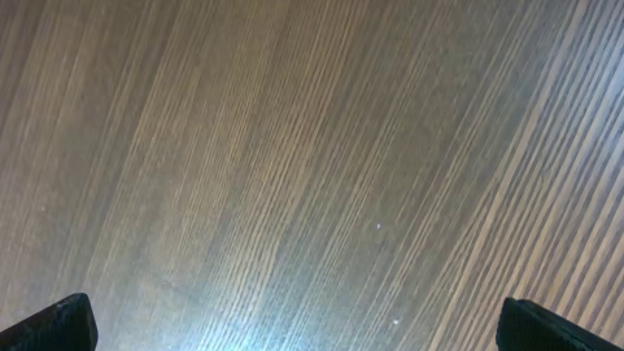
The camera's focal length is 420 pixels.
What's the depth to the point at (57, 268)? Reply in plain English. Maybe 35.6 cm.
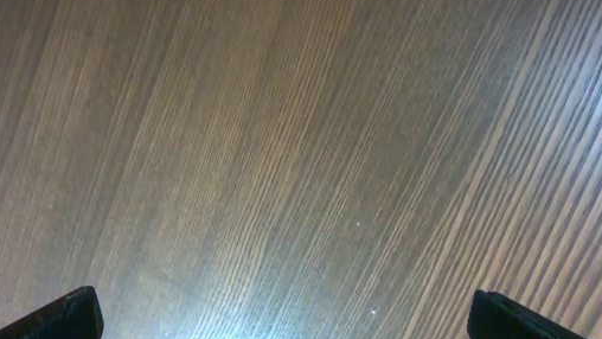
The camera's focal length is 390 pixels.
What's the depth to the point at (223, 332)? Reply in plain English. Maybe 31.8 cm.
